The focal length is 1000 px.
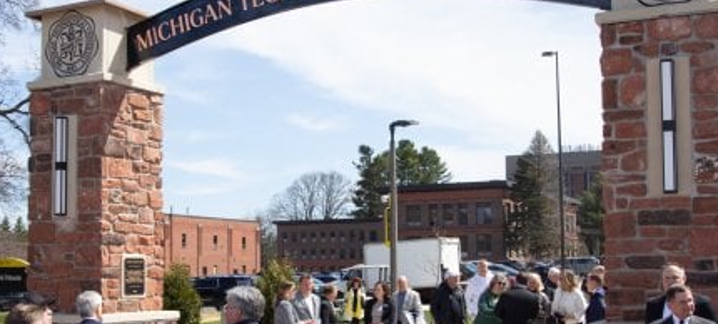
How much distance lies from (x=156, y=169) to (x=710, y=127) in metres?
6.67

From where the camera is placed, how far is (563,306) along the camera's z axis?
1376cm

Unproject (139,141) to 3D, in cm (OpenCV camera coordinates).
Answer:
(-262, -25, 1188)

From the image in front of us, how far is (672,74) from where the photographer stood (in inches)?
332

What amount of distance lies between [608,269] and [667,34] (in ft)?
6.73

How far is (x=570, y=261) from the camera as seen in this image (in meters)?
51.7

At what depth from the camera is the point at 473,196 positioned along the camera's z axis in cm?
7725

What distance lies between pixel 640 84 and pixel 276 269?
12.1 metres

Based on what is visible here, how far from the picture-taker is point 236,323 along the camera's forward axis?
241 inches

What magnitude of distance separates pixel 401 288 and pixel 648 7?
8886mm

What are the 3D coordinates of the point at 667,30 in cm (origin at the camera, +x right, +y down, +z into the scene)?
(260, -111, 851)

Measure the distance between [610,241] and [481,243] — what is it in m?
69.2

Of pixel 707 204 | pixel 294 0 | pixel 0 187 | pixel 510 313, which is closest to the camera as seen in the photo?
pixel 707 204

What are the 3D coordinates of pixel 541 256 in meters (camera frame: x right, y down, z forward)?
(13.31, 6.88, 72.89)

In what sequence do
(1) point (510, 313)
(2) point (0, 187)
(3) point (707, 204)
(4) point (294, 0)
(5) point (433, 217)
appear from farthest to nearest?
(5) point (433, 217) → (2) point (0, 187) → (1) point (510, 313) → (4) point (294, 0) → (3) point (707, 204)

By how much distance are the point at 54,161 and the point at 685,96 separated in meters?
6.97

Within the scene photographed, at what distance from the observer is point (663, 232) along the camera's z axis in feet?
27.4

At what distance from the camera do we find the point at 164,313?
11.6 metres

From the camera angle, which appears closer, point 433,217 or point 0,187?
point 0,187

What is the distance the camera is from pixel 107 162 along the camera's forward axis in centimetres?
1129

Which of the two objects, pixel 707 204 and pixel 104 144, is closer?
pixel 707 204

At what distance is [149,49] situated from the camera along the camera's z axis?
38.2ft

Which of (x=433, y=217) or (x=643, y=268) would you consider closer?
(x=643, y=268)
